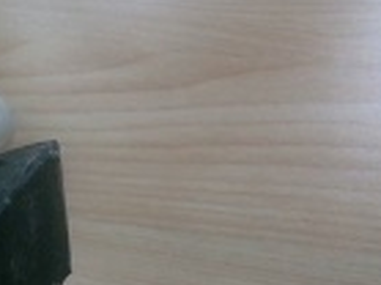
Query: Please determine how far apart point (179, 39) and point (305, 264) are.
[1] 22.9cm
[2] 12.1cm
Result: 2
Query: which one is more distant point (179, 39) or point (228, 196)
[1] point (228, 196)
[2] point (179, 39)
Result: 2
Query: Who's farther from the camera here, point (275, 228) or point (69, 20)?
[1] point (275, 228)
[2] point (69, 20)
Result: 2
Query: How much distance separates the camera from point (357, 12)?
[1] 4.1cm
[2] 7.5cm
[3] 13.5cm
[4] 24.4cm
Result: 4
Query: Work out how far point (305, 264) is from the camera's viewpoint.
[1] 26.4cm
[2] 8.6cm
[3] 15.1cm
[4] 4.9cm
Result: 3
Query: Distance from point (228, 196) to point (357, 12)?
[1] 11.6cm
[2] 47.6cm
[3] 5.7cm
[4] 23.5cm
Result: 1
